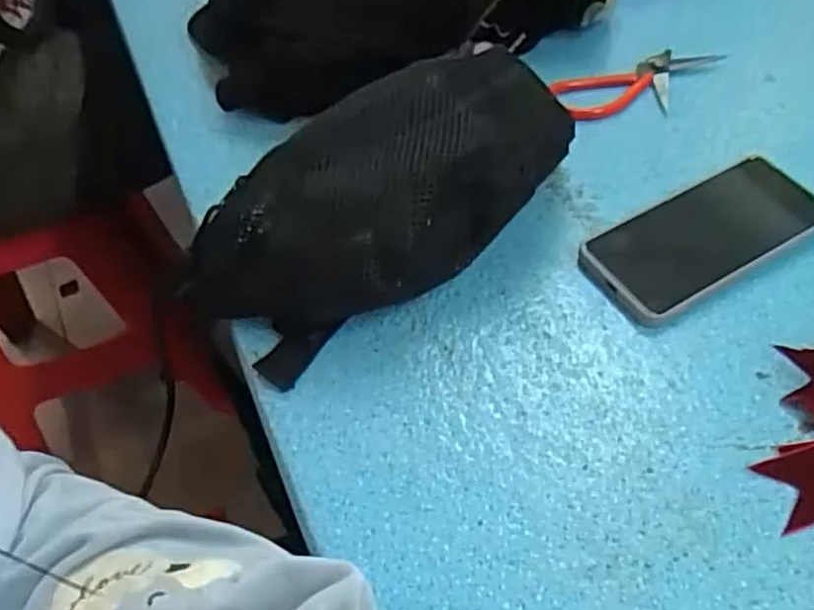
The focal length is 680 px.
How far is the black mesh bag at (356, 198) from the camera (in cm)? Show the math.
Edge pixels: (211, 320), (536, 75)
True span ≈ 25.2 cm
Span in pixels = √((536 - 211)² + (320 - 75)²) = 407 px
Depth = focal length · true span / span in pixels = 680 · 25.2 / 407 = 42.1 cm
